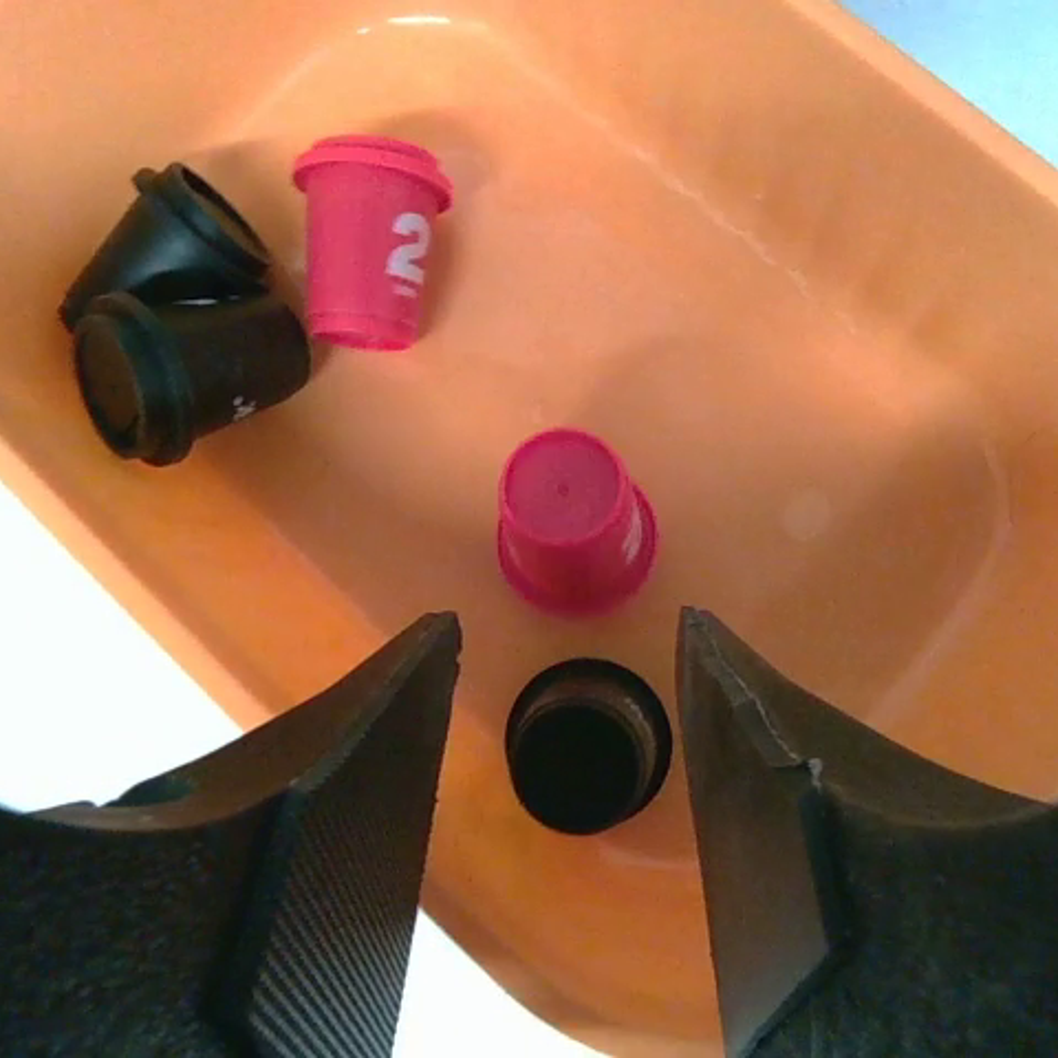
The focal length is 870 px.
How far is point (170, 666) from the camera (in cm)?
20.7
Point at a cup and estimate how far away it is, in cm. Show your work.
Position in the image: (375, 188)
Edge pixels: (372, 137), (372, 349)
Apparent size = 349 − 137 = 212 px
True size ≈ 4.5 cm
Depth = focal length × true size ÷ apparent size = 870 × 4.5 ÷ 212 = 18.5 cm
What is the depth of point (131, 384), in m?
0.174
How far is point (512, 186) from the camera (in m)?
0.220
